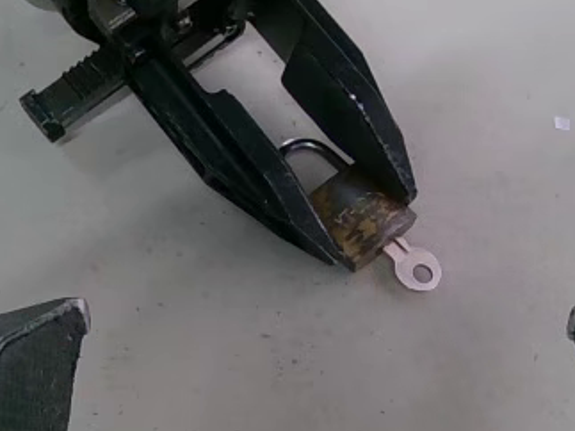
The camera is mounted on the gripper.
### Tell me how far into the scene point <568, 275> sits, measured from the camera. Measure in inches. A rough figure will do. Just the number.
7

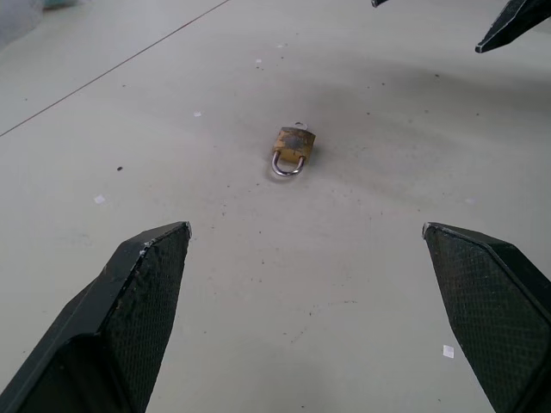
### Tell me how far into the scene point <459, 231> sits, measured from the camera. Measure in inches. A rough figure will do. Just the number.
3

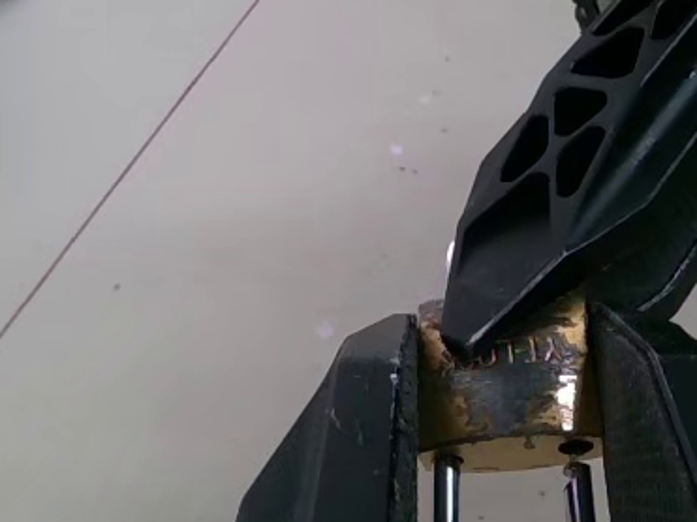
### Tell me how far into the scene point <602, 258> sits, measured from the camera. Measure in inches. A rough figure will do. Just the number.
4

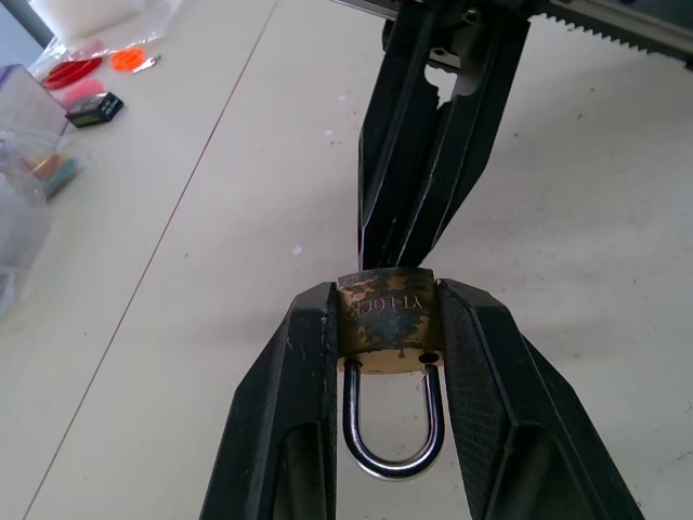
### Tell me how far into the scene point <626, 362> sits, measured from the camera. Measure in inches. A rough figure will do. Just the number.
5

